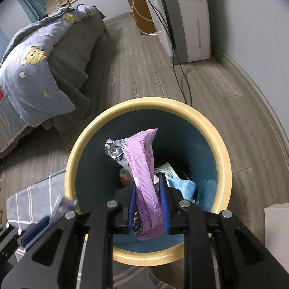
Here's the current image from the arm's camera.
Hey, which is nearer the camera, the grey wooden floor located at 141,73 or the light blue face mask located at 183,185?
Answer: The light blue face mask, it seems.
Is the distance from the camera to the spot at pixel 229,103 greater than the distance to the spot at pixel 213,163?
Answer: yes
What's the z-distance of the spot at pixel 209,86 from the camera?
Answer: It's 517 millimeters away.
Need the camera-distance difference: the spot at pixel 249,133 minus the spot at pixel 143,259.
Answer: It's 262 millimeters deeper.
